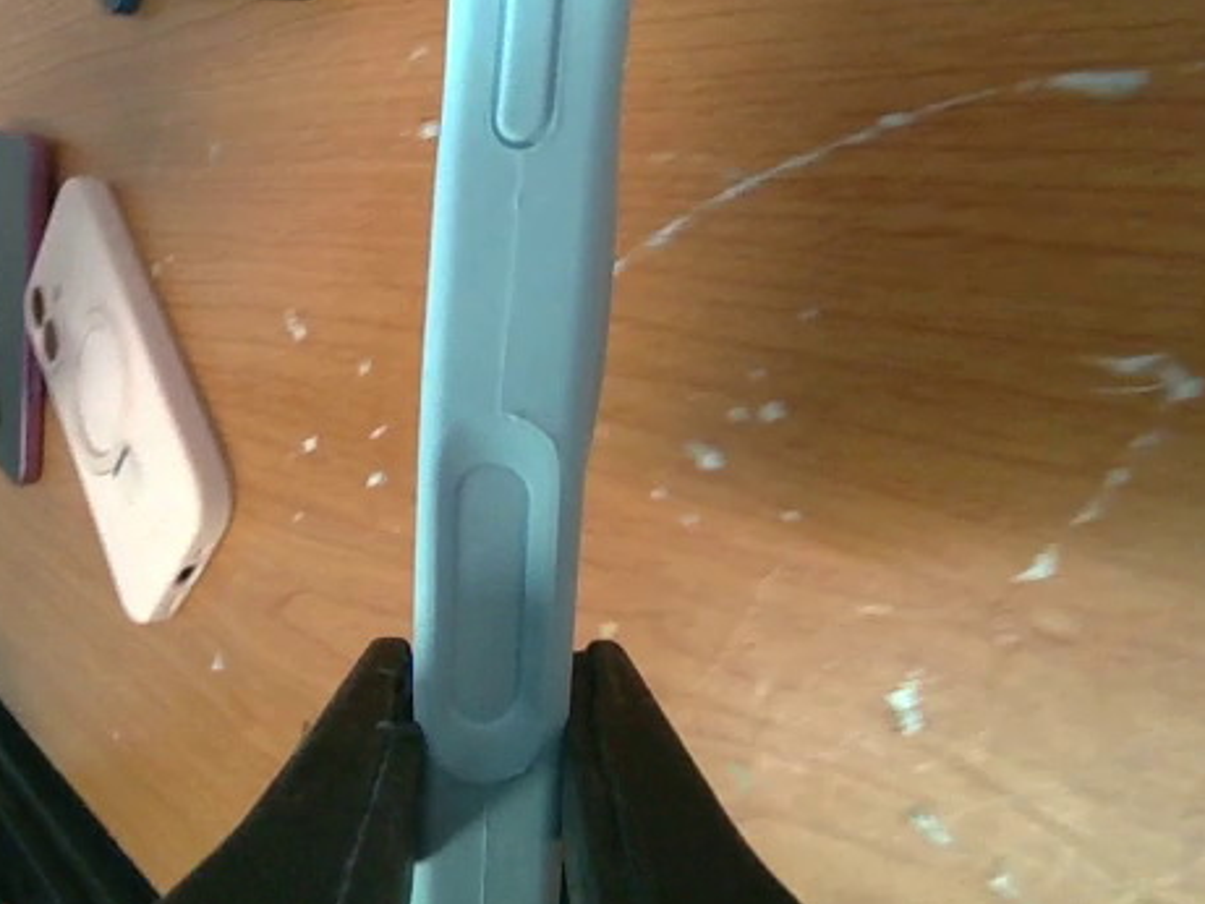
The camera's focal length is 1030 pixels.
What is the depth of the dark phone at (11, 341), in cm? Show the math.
True span: about 14.4 cm
Edge pixels: (7, 471), (18, 131)
Span in pixels = sqrt((18 - 7)^2 + (471 - 131)^2) = 340 px
Distance = focal length * true span / span in pixels = 1030 * 14.4 / 340 = 43.6 cm
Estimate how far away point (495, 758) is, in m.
0.07
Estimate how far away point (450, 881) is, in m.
0.08
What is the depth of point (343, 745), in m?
0.07
